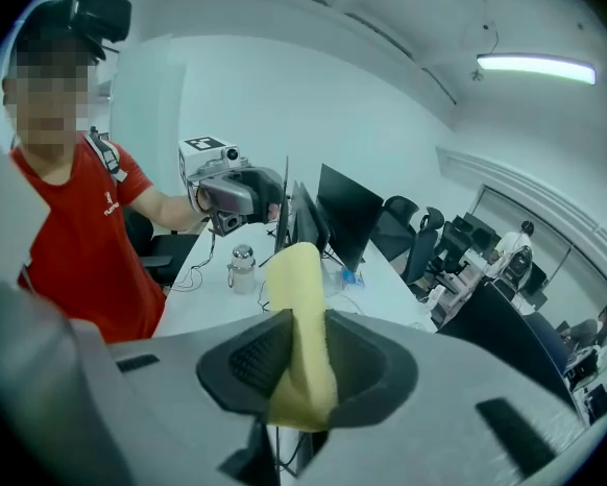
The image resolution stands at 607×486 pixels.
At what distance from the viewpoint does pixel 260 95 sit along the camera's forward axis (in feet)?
4.52

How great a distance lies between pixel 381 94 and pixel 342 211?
2.25 meters

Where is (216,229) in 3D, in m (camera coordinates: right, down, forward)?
(-0.155, -0.022, 0.260)

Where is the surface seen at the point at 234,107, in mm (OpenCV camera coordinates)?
(-833, -1576, 1404)

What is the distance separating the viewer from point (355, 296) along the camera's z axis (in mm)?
732

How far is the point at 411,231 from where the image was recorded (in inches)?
37.69

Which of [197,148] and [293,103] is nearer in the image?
[197,148]

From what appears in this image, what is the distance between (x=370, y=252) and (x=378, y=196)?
26.18 inches

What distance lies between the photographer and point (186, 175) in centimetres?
18.3

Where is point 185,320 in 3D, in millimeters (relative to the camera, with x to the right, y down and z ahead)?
(-424, 283, 463)

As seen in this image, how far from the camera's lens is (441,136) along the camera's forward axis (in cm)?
192.4

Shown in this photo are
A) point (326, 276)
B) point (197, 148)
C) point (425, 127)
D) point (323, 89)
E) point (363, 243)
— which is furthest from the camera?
point (425, 127)

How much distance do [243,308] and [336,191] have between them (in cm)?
70.9

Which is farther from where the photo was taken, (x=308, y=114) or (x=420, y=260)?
(x=308, y=114)

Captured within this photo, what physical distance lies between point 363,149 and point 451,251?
200.2 centimetres

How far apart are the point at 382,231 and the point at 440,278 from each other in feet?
6.10

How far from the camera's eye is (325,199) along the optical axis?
930 millimetres

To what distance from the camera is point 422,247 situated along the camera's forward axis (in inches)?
41.29

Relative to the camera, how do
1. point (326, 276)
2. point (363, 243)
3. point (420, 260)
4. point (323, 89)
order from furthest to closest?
1. point (323, 89)
2. point (420, 260)
3. point (326, 276)
4. point (363, 243)

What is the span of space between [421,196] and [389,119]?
1.59 meters

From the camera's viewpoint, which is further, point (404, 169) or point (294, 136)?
point (404, 169)

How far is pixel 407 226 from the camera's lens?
966mm

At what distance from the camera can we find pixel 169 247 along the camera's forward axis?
42.15 inches
